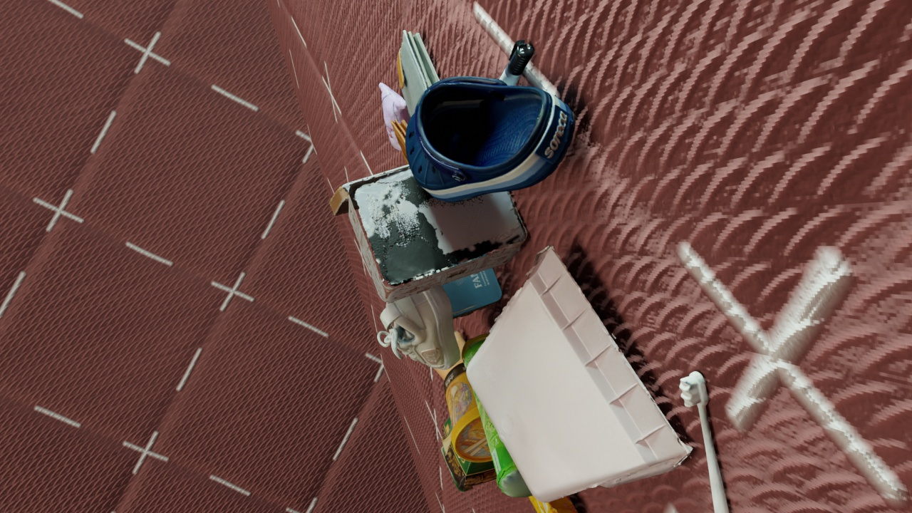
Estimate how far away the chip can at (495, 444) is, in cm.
84.6
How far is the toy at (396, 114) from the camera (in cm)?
105.9
